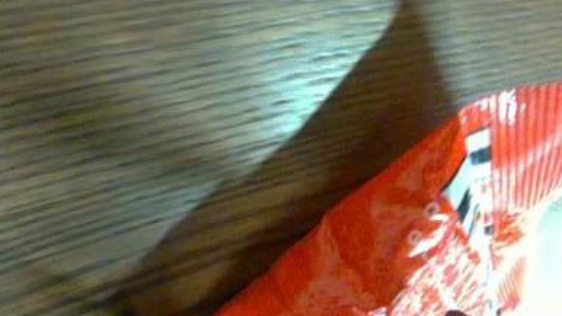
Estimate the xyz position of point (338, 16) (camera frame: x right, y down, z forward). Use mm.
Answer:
(11, -28, 93)

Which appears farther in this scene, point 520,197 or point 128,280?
point 520,197

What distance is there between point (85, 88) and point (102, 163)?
13mm

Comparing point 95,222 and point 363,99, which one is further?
point 363,99

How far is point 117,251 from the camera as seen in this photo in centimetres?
8.9

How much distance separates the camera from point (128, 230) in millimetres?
89

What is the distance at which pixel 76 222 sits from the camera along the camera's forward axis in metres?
0.083

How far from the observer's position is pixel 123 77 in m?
0.077

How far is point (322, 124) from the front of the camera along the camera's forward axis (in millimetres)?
102

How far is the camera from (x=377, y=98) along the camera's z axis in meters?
0.107

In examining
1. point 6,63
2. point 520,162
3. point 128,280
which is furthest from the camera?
point 520,162

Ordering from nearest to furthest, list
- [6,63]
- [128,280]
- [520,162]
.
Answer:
[6,63] < [128,280] < [520,162]

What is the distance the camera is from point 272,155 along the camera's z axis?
0.324 feet

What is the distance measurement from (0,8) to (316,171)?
6.6 cm

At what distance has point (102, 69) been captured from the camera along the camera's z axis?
2.97 inches

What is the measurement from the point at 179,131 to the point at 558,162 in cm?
9.8

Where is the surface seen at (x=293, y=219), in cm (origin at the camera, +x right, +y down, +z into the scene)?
(0.3, 1.4, 10.9)

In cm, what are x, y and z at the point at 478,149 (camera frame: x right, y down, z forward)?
(4.6, -0.2, 10.8)

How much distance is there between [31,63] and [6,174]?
18 millimetres

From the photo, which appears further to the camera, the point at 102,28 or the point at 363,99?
the point at 363,99

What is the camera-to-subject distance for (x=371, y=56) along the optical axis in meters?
0.102

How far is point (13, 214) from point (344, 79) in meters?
0.066

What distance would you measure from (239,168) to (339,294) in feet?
0.110
